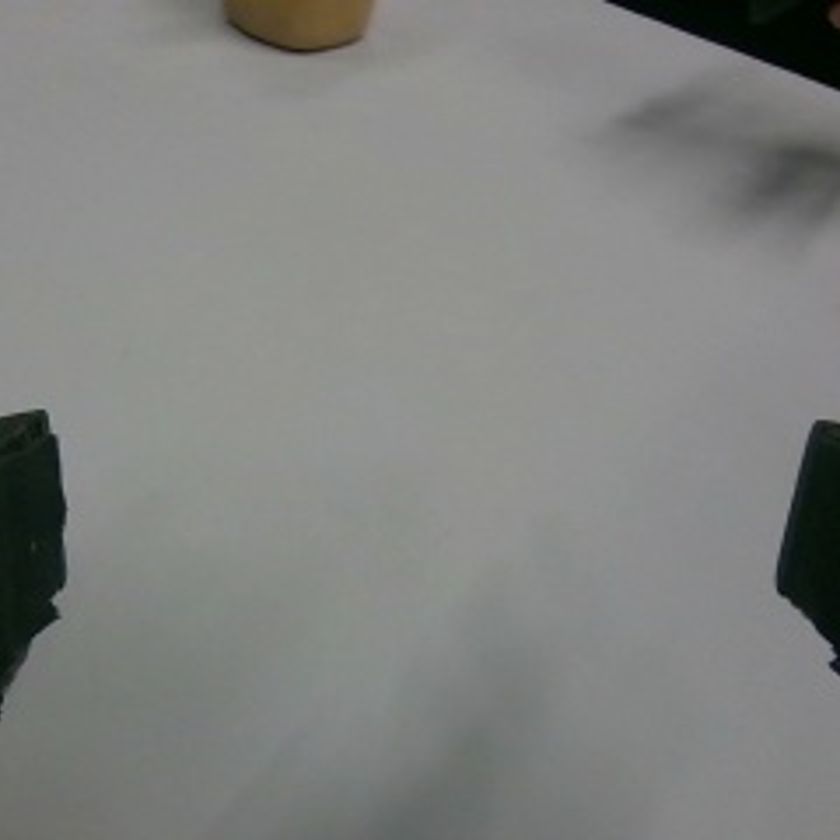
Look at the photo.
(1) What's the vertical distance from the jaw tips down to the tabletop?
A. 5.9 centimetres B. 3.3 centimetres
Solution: A.
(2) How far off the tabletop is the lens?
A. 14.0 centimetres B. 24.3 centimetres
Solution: A.
